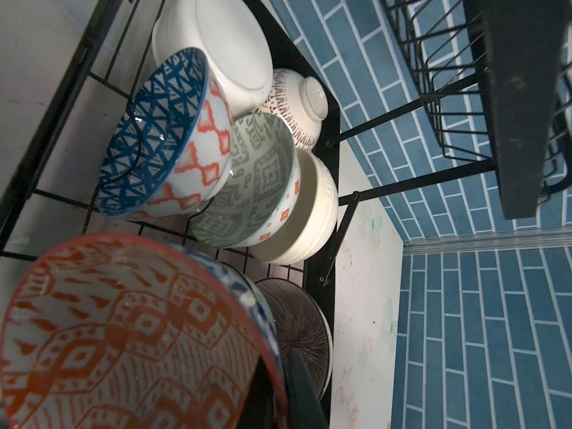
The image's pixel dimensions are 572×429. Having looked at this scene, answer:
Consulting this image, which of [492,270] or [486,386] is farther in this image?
[492,270]

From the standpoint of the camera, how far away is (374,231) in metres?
0.60

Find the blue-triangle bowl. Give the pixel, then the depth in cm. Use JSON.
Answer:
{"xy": [151, 133], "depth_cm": 20.2}

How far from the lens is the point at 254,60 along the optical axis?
232 millimetres

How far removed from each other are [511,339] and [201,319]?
0.71 m

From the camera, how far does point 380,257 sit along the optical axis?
23.81 inches

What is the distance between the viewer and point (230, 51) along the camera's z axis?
8.32 inches

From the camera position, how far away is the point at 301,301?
22.0 centimetres

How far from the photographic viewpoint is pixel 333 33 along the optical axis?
1.464ft

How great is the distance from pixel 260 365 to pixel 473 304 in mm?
740

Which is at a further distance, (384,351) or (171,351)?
(384,351)

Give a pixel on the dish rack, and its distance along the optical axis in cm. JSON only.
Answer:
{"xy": [522, 111], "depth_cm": 10.2}

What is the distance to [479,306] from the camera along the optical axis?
610mm

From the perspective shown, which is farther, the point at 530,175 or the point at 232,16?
the point at 232,16

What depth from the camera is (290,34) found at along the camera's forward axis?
46.8cm

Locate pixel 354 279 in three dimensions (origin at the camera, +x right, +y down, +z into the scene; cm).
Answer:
(13.5, 12.3, 48.4)

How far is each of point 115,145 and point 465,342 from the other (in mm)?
763

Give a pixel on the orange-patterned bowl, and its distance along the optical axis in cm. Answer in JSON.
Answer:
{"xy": [121, 334], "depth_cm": 11.9}

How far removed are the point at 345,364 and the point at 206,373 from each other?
36.7cm

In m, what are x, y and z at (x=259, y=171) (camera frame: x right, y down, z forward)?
(-0.026, -0.038, 0.234)
